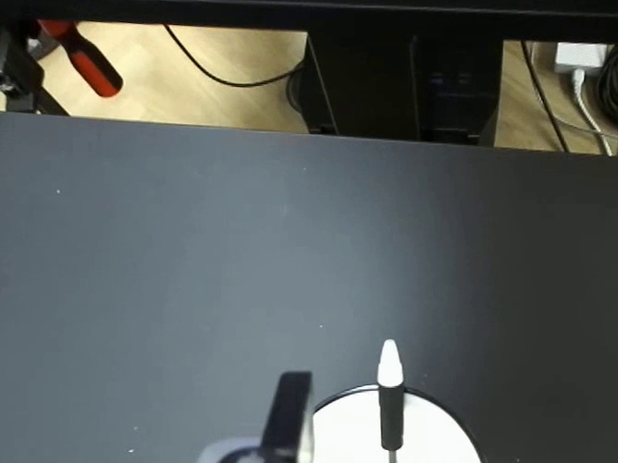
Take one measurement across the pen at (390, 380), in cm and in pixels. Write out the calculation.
Actual size ≈ 5.0 cm
Edge pixels: (388, 340), (395, 452)
Apparent size = √((395 − 388)² + (452 − 340)²) = 112 px
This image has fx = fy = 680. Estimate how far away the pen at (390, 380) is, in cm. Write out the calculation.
Distance from the camera = focal length × actual size / apparent size = 680 × 5.0 / 112 = 30.4 cm
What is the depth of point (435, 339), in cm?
39.3
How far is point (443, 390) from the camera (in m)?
0.38
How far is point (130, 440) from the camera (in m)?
0.40
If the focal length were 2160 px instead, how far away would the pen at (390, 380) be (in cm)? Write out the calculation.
Distance from the camera = focal length × actual size / apparent size = 2160 × 5.0 / 112 = 96.4 cm
